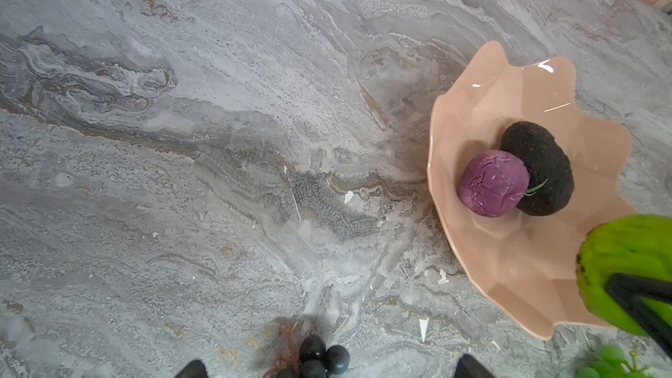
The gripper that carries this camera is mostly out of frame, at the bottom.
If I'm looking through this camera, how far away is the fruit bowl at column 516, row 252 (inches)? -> 11.7
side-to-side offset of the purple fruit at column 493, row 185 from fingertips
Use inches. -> 5.8 right
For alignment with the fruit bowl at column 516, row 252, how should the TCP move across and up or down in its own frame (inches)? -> 7.7 right, 3.2 down
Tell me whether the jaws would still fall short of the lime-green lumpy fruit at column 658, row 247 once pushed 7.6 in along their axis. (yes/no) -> no
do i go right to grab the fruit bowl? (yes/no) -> yes
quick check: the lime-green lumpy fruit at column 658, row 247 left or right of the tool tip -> right
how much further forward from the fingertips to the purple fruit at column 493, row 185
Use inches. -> 6.8
